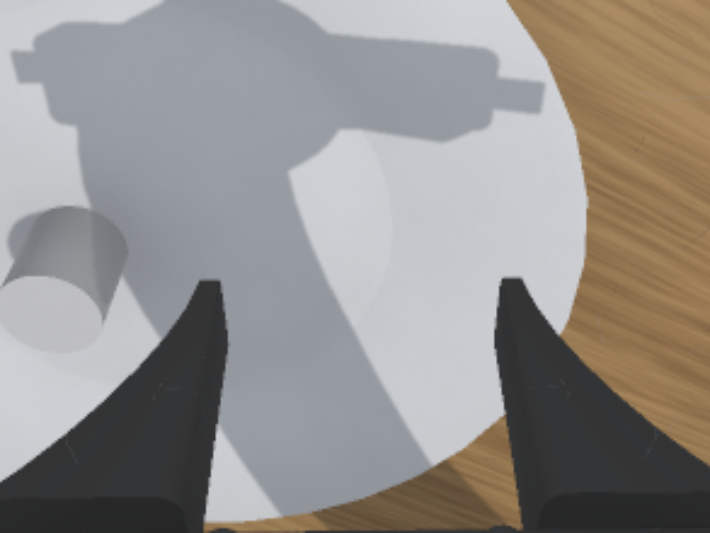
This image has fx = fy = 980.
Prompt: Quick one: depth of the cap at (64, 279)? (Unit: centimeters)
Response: roughly 25.8 cm

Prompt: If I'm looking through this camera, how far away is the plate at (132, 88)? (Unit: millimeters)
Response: roughly 254 mm

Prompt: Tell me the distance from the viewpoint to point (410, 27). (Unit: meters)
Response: roughly 0.229 m

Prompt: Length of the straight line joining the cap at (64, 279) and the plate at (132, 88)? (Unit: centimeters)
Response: roughly 5.3 cm

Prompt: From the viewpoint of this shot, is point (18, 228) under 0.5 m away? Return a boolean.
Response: true

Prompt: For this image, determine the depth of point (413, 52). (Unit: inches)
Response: roughly 9.2 in

